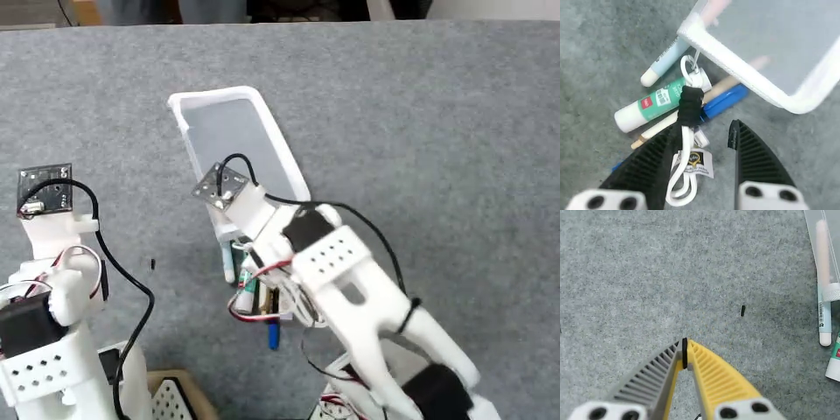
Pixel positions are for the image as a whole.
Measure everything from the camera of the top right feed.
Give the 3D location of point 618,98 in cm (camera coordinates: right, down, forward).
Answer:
(-6.8, -0.5, 17.0)

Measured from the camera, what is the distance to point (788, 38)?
6.62 inches

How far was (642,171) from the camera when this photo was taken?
0.090 m

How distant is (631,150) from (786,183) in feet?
0.458

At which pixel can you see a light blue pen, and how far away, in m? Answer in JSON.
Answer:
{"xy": [663, 61], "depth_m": 0.154}

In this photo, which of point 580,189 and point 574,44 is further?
point 580,189

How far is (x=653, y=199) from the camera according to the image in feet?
0.267

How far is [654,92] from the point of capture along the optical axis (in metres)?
0.171

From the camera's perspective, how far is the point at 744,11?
0.161 metres

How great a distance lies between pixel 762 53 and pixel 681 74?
0.071 meters

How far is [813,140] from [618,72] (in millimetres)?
189

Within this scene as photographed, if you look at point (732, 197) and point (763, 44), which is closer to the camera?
point (763, 44)

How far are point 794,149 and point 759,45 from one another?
0.104 m

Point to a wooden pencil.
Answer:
(658,128)

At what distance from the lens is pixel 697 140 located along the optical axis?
0.563ft

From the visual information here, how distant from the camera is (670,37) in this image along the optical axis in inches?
6.36

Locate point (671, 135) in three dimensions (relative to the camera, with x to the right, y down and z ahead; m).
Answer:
(-0.016, 0.019, 0.117)

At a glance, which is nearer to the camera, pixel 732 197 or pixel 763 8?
pixel 763 8

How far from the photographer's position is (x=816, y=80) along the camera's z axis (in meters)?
0.177
